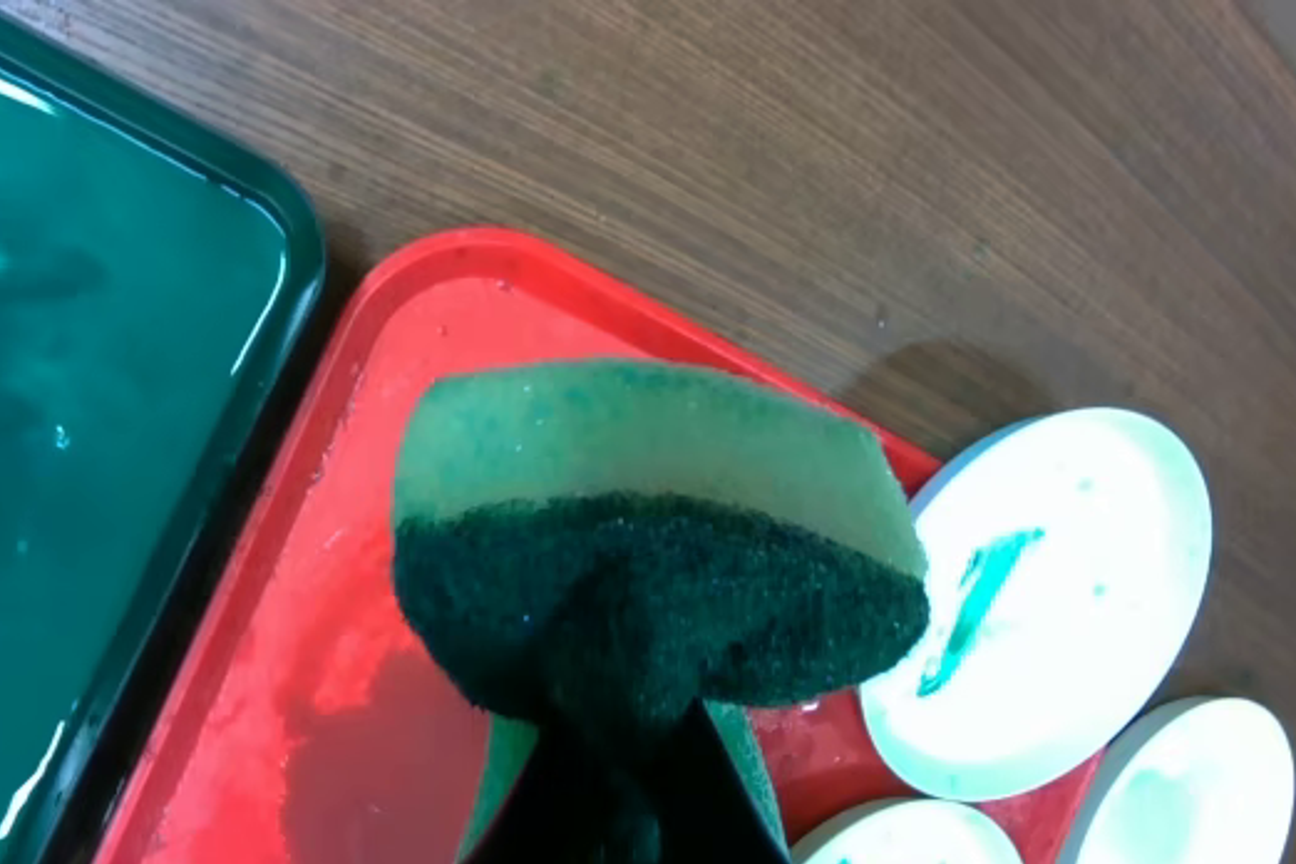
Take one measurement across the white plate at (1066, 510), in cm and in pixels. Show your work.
Physical span ≈ 18.3 cm
Opposite edges: (987, 797), (1097, 411)
Span in the image = √((1097 - 987)² + (797 - 411)²) = 401 px
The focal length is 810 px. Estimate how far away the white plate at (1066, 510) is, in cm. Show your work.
Depth = focal length · physical span / span in the image = 810 · 18.3 / 401 = 37.0 cm
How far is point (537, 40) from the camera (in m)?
0.256
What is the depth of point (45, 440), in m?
0.220
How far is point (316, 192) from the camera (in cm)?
23.9
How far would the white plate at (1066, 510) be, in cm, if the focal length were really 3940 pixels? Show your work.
Depth = focal length · physical span / span in the image = 3940 · 18.3 / 401 = 179.8 cm
